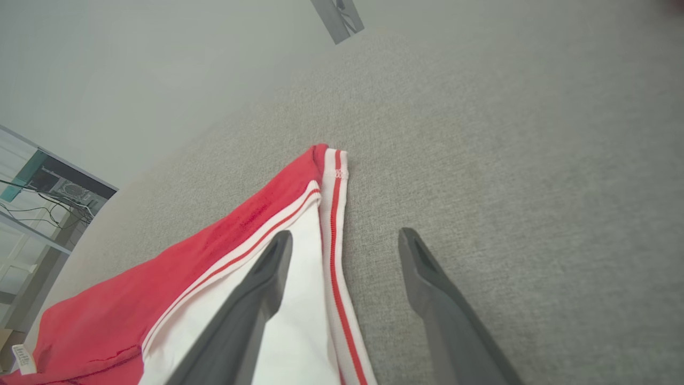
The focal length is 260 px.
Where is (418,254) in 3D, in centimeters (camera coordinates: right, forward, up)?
(2.6, 8.8, -2.2)

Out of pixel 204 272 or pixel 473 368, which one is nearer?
pixel 473 368

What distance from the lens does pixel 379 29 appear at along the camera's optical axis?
25.6cm

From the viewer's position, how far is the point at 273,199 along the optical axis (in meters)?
0.164

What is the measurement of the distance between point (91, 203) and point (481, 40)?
5.033 ft

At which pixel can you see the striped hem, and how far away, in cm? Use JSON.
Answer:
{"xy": [334, 214], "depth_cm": 14.3}

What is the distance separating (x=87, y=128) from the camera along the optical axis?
71.5 centimetres

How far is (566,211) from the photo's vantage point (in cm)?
9.5

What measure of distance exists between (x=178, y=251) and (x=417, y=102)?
0.665ft

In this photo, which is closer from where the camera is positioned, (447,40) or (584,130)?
(584,130)

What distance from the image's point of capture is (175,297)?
175mm

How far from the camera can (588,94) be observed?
0.364ft

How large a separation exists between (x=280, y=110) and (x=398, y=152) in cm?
15.9

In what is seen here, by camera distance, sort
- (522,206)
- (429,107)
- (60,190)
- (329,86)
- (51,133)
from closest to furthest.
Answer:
(522,206)
(429,107)
(329,86)
(51,133)
(60,190)

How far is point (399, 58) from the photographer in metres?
0.207

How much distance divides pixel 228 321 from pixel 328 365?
0.194ft

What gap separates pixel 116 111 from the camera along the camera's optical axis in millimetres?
678

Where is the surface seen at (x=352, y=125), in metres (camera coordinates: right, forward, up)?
(0.009, 0.186, 0.046)
